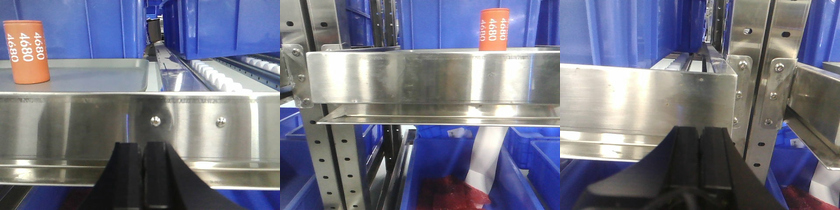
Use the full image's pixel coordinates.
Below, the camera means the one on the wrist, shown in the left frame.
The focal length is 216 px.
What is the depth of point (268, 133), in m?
0.192
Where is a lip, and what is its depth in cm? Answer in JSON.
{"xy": [79, 126], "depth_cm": 19.7}
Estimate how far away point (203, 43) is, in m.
0.547
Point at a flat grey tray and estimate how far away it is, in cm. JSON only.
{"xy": [109, 74], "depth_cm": 36.0}
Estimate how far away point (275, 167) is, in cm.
20.1
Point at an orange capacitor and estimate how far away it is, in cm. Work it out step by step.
Location: (26, 51)
Opposite edges: (22, 20), (32, 83)
Apparent size = sqrt((32 - 22)**2 + (83 - 20)**2) = 64 px
True size ~ 8.0 cm
Distance = focal length * true size / apparent size = 216 * 8.0 / 64 = 27.0 cm
